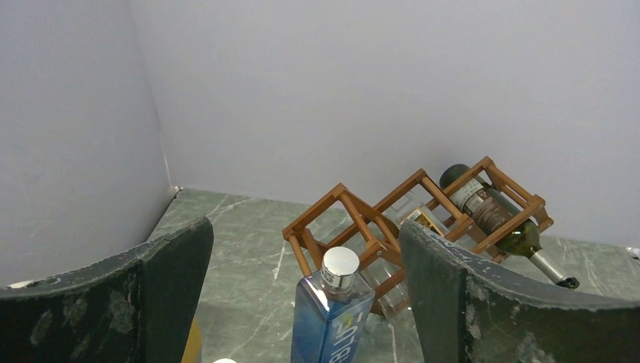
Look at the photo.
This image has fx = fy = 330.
**Question:** From the camera's viewpoint, would 'go left of the dark bottle at pixel [478, 200]' be a good hint for finding the silver cap at pixel [340, 261]?
**Answer:** yes

**Question:** Counting sideways only, which of the silver cap at pixel [340, 261] or the dark bottle at pixel [478, 200] sits farther from the left side of the frame?
**Answer:** the dark bottle

